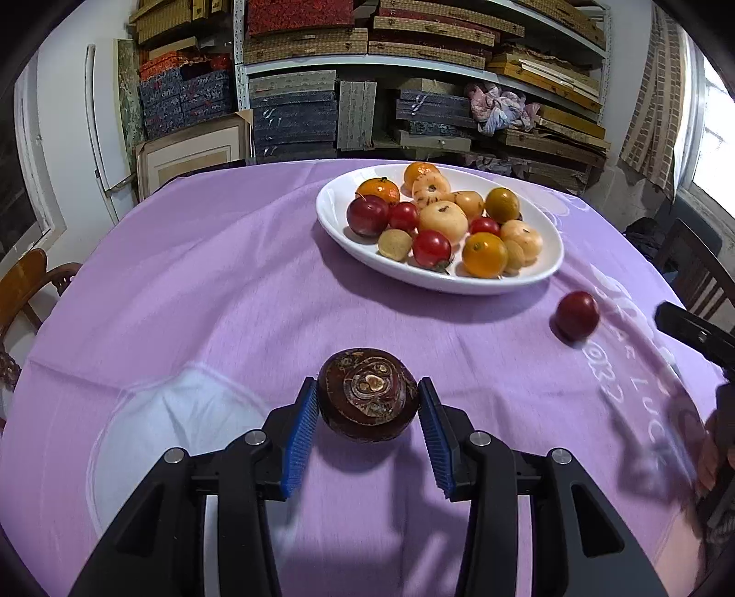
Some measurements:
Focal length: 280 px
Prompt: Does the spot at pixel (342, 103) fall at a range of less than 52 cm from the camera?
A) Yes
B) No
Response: B

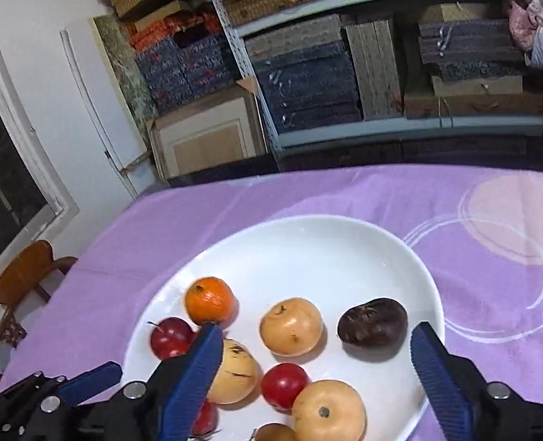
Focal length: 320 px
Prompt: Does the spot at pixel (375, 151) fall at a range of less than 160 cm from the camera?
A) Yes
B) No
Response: A

